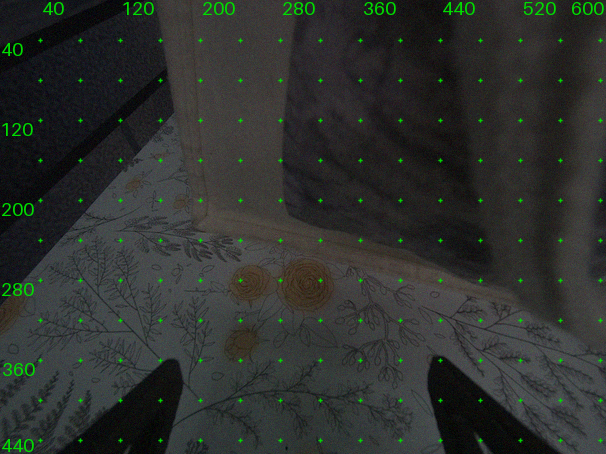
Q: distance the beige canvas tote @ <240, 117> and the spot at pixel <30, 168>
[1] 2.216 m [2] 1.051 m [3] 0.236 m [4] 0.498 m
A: 3
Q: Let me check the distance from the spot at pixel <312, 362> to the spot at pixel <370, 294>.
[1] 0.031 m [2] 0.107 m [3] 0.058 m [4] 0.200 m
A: 3
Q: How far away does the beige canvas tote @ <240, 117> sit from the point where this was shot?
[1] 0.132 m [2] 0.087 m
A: 1
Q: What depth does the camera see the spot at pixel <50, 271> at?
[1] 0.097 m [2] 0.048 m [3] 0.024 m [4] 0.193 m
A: 4
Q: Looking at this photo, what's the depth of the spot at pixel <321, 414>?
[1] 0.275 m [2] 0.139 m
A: 2
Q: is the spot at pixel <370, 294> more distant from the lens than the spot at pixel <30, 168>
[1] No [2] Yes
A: 1
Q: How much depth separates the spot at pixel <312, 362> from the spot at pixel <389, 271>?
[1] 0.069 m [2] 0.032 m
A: 2
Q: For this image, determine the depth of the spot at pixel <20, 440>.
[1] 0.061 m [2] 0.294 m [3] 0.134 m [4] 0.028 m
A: 3
